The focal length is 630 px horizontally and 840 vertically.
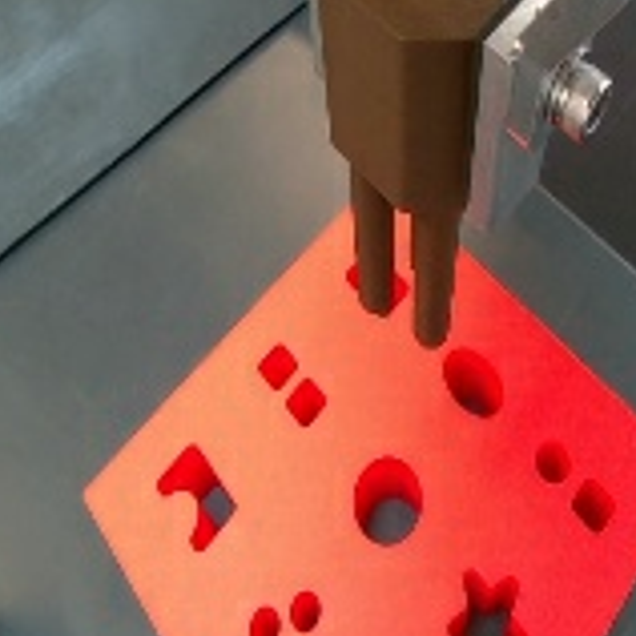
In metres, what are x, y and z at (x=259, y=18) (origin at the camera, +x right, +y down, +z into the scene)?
(-0.051, -0.196, 0.540)

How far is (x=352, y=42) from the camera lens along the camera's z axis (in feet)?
0.406

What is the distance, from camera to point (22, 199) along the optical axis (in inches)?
19.23

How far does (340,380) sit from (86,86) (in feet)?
0.948

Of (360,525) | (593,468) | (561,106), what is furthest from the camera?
(360,525)

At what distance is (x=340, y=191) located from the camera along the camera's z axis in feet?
1.540

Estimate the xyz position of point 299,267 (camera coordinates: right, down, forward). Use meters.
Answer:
(-0.011, -0.024, 0.390)

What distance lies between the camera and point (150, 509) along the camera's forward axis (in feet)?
1.134

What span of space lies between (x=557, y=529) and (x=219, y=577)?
0.168 metres

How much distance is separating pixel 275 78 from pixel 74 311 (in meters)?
0.209

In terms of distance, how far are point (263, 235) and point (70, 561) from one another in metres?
0.197

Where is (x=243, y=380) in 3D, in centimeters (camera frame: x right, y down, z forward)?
(-4.1, 2.6, 36.7)

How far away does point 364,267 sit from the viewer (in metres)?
0.181

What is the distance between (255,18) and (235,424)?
30.1 cm

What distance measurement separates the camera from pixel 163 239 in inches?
18.71

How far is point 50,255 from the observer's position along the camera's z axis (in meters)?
0.485

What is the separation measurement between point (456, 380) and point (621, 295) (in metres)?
0.130

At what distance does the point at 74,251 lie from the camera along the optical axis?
0.483 metres

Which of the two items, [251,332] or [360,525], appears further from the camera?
[251,332]

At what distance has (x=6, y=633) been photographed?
1.261 feet

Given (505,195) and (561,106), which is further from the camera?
(505,195)

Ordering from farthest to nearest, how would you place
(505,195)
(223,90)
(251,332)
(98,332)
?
(223,90) → (98,332) → (251,332) → (505,195)

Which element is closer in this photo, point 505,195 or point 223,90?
point 505,195
